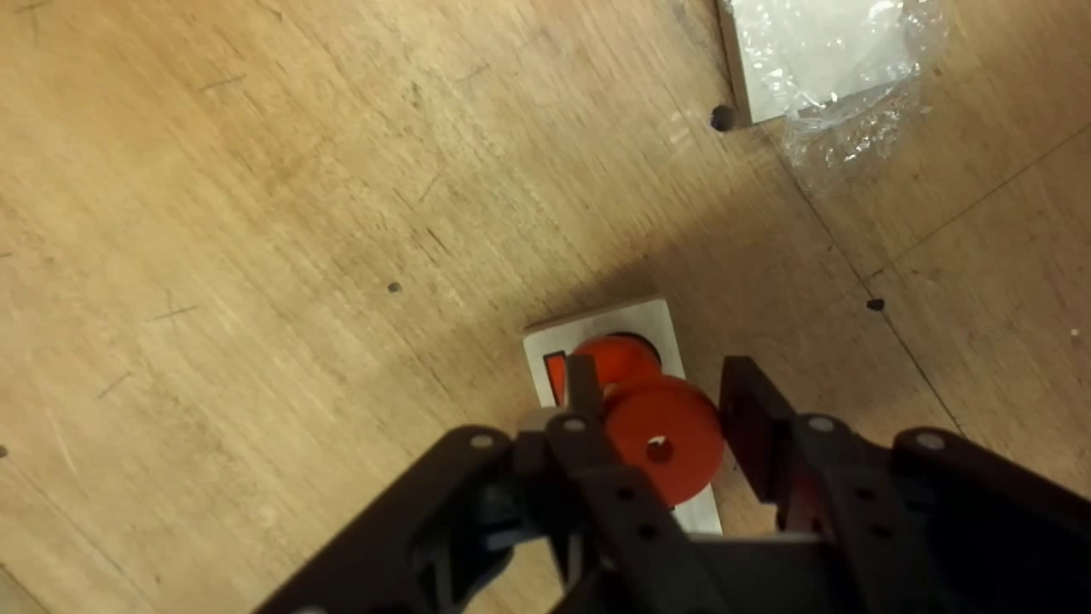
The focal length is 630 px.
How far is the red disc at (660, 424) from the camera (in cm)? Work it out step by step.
Physical span ≈ 3.3 cm
Edge pixels: (620, 384), (713, 476)
Span in the image = √((713 − 620)² + (476 − 384)²) = 131 px
Depth = focal length × physical span / span in the image = 630 × 3.3 / 131 = 15.9 cm
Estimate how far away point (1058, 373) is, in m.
0.240
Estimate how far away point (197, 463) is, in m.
0.245
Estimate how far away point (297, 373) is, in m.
0.238
